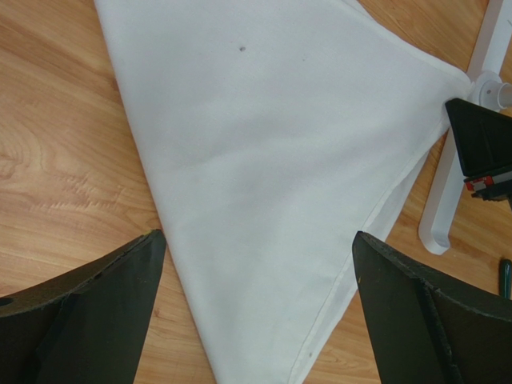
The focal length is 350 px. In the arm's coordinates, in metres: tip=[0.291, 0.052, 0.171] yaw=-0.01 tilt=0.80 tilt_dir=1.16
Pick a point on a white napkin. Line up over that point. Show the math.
White napkin: pixel (284, 99)
Where the gripper would land: (188, 188)
Gap right in the picture ~ 0.089 m
Gap up in the picture ~ 0.081 m
Picture right, in the arm's axes = (cos(yaw), sin(yaw)) = (cos(-0.01), sin(-0.01)) = (1.000, -0.010)
Picture up, in the arm's axes = (-sin(yaw), cos(yaw)) = (0.010, 1.000)
Move = gap right * picture right + gap up * picture up = 0.089 * (1.000, -0.010) + 0.081 * (0.010, 1.000) = (0.090, 0.080) m
Goal = tip + move = (0.291, 0.052) + (0.090, 0.080) = (0.381, 0.132) m
Distance to move = sqrt(0.090**2 + 0.080**2) = 0.120 m
Lined up to begin with (within 0.02 m)? 0.120 >= 0.02, so no
